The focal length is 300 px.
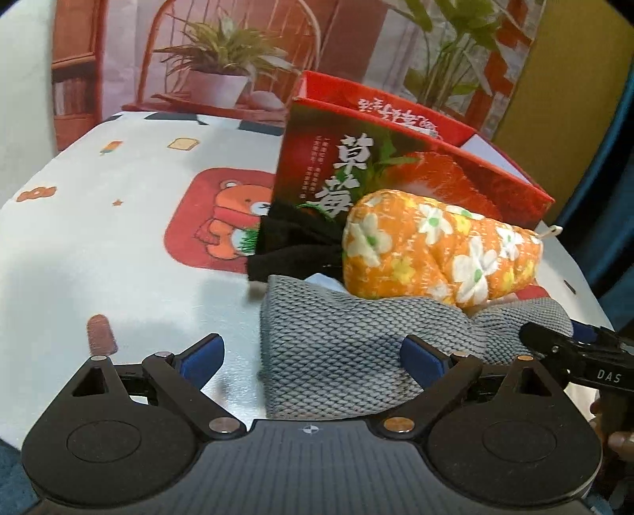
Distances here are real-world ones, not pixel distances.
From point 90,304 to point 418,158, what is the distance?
291 millimetres

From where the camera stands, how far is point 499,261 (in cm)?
20.8

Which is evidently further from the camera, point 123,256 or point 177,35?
point 177,35

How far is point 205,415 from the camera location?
0.06 meters

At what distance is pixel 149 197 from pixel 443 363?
0.31 meters

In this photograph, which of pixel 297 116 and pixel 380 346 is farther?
pixel 297 116

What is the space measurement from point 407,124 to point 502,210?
22.7 cm

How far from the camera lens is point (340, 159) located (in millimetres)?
239

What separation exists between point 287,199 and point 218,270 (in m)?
0.09

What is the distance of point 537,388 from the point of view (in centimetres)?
6.8

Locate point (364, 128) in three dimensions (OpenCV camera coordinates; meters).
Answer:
(0.043, -0.112, 0.219)

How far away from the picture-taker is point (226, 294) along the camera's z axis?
0.22m

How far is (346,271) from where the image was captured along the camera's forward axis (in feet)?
0.64

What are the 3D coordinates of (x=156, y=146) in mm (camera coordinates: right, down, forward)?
(-222, -173, 360)

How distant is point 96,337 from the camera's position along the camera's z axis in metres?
0.16

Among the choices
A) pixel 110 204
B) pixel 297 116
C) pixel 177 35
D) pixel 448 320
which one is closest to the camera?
pixel 448 320

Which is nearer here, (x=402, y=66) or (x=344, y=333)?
(x=344, y=333)

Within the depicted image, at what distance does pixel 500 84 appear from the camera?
0.53 m

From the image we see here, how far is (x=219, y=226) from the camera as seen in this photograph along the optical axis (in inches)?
10.68

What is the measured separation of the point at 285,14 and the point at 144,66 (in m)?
0.35

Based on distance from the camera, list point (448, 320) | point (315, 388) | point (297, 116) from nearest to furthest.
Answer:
1. point (315, 388)
2. point (448, 320)
3. point (297, 116)

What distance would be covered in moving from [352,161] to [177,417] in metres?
0.23

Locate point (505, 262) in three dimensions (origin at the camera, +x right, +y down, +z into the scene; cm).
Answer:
(16.2, -0.4, 21.0)
